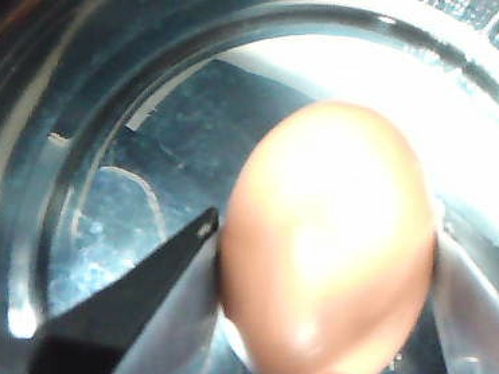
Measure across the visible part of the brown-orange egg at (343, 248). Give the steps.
True size ≈ 4.2 cm
Edge pixels: (220, 252), (435, 246)
Size in pixels = sqrt((435 - 220)^2 + (252 - 246)^2) = 215 px
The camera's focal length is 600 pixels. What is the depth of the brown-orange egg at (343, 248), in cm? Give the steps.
Depth = focal length * true size / size in pixels = 600 * 4.2 / 215 = 11.7 cm
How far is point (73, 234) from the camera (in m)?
0.17
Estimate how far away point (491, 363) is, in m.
0.10
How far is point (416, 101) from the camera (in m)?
0.17
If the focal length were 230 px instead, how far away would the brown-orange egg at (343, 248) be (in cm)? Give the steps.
Depth = focal length * true size / size in pixels = 230 * 4.2 / 215 = 4.5 cm
